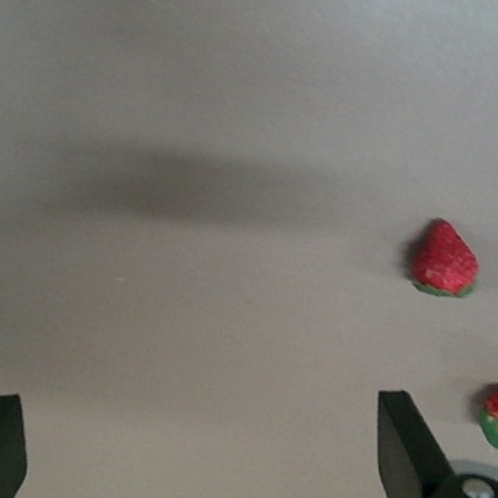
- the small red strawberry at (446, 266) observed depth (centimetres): 30
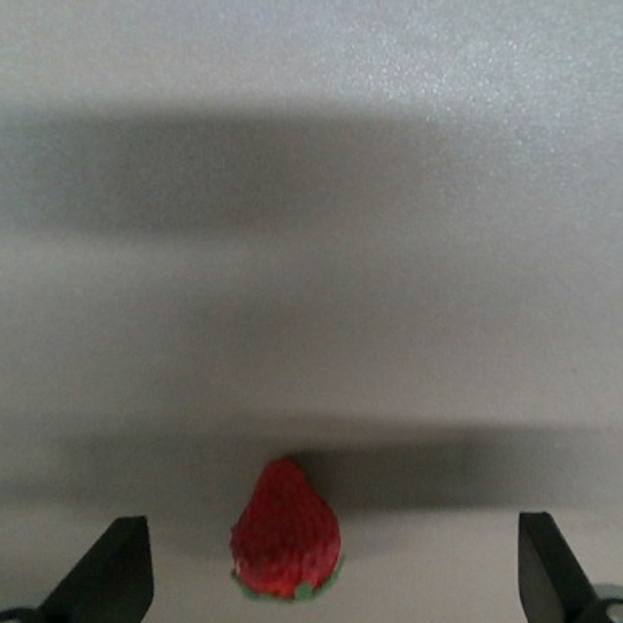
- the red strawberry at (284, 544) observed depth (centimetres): 17
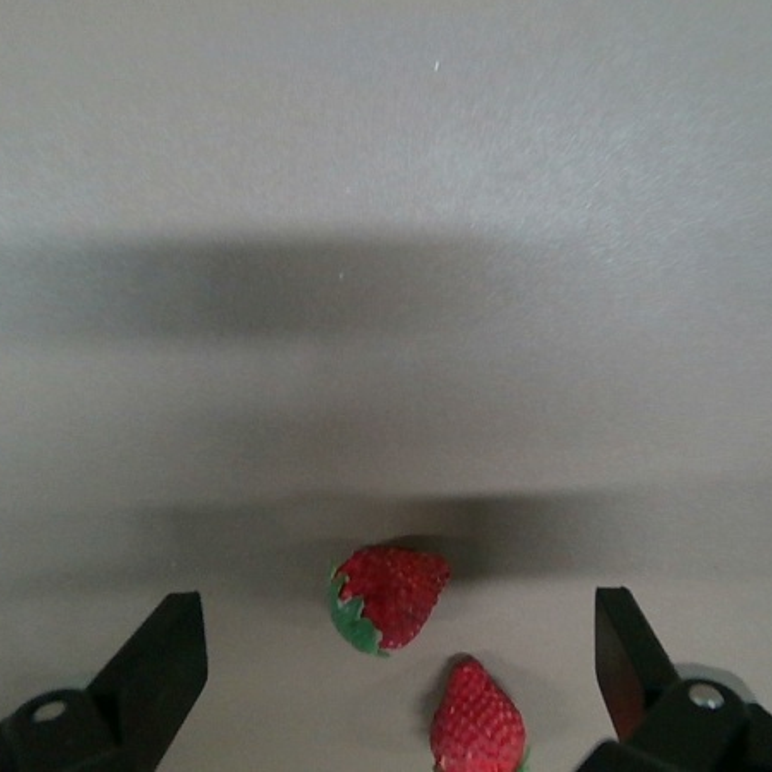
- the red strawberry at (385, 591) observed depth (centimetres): 20
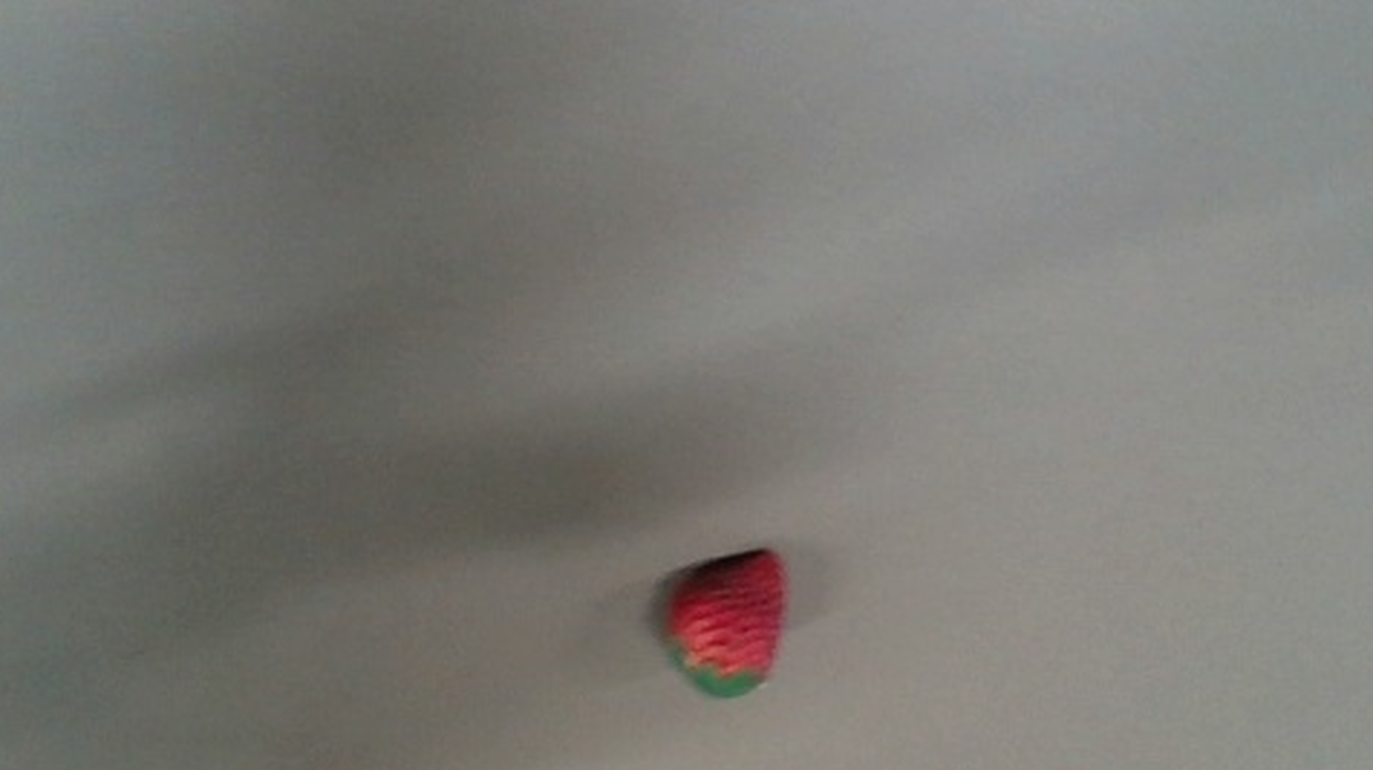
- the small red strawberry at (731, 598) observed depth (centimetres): 29
